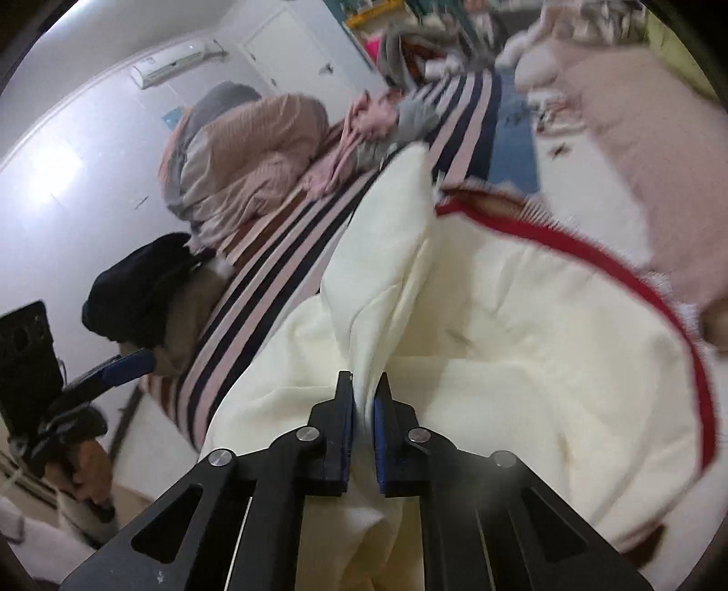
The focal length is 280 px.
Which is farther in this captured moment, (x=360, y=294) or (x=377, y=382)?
(x=360, y=294)

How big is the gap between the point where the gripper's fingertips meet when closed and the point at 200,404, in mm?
266

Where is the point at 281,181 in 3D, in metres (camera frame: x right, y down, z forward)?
(-0.198, -0.336, 0.662)

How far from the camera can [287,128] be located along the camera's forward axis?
68.1cm

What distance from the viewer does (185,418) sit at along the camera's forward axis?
0.961ft

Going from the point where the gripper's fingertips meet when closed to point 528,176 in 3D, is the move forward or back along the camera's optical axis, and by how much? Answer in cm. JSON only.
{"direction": "forward", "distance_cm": 11.0}

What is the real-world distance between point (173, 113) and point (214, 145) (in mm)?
2278

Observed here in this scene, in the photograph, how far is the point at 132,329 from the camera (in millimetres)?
337

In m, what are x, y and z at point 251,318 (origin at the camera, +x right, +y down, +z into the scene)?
(-0.136, 0.011, 0.347)

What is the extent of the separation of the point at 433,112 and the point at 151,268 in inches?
24.68

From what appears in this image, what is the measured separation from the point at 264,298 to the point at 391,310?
0.282m

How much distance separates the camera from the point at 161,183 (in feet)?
2.728

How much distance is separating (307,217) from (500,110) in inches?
17.74

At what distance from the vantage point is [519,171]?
0.252 m

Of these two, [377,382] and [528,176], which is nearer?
[377,382]

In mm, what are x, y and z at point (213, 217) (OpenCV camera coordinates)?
(-439, -282, 744)

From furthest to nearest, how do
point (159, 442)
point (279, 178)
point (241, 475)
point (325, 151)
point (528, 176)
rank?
point (159, 442), point (325, 151), point (279, 178), point (528, 176), point (241, 475)

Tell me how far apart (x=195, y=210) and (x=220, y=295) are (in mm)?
503

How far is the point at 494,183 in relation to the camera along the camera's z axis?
0.866 ft

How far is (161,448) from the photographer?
1.278m

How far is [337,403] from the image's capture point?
94mm

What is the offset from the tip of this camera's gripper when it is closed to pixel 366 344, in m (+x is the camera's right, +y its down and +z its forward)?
(0.003, -0.022, -0.018)

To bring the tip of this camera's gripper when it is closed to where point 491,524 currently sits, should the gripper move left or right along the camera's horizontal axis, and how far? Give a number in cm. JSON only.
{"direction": "right", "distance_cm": 2.9}

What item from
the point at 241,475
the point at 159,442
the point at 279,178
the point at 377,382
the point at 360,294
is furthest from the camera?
the point at 159,442

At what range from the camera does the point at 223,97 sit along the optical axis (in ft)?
2.237

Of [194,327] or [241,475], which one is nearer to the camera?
[241,475]

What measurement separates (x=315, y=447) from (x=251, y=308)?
0.323 metres
